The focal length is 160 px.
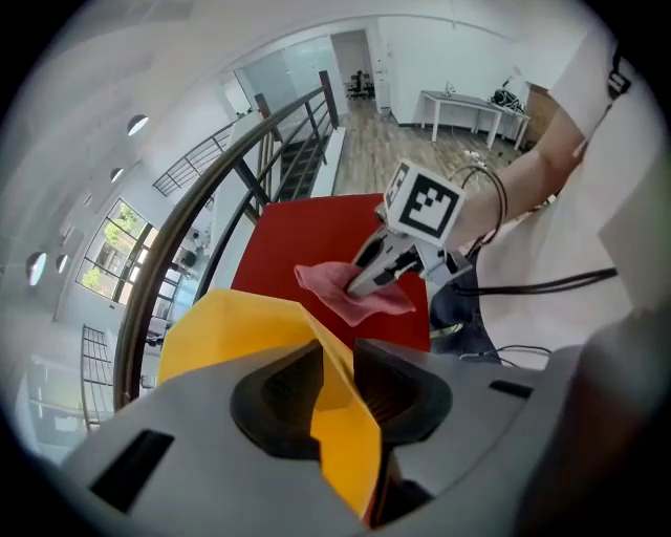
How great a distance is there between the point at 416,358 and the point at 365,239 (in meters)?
0.419

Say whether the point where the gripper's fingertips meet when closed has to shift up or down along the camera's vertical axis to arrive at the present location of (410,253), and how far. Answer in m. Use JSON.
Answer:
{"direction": "up", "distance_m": 0.066}

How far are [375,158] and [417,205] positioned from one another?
8.244 feet

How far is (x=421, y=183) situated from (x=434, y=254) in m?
0.077

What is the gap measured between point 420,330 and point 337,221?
0.402 m

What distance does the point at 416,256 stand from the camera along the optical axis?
0.180 meters

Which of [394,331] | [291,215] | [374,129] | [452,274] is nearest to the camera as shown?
[452,274]

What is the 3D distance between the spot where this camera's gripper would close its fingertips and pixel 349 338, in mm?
272

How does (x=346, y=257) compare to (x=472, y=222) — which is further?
(x=346, y=257)

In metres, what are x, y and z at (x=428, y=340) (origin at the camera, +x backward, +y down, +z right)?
(-0.310, 0.175, 0.210)

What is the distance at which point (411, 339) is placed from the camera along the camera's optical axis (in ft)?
1.052

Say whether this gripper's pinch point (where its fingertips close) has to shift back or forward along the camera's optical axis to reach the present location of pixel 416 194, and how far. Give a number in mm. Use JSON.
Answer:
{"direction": "forward", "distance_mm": 25}

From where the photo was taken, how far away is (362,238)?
46.8 centimetres

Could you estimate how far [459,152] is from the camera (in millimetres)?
1851

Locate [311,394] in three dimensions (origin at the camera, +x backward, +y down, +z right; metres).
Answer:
(-0.087, 0.087, -0.016)

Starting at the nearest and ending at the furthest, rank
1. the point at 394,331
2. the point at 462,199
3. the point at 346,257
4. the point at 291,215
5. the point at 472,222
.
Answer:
the point at 462,199 → the point at 472,222 → the point at 394,331 → the point at 346,257 → the point at 291,215

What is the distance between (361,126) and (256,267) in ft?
12.722

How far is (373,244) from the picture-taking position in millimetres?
245

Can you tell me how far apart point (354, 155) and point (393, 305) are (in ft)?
8.781

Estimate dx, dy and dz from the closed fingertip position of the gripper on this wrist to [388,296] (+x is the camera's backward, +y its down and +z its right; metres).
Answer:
(-0.131, -0.002, 0.075)

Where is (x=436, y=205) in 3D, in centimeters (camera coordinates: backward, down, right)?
(-13.5, -5.8, 9.9)

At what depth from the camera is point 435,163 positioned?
5.928 ft

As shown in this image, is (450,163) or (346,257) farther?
(450,163)

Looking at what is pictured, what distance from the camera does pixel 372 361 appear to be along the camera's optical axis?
0.077 meters

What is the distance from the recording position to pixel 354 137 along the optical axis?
8.347 ft

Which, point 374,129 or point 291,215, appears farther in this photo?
point 374,129

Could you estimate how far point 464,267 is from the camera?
0.617 feet
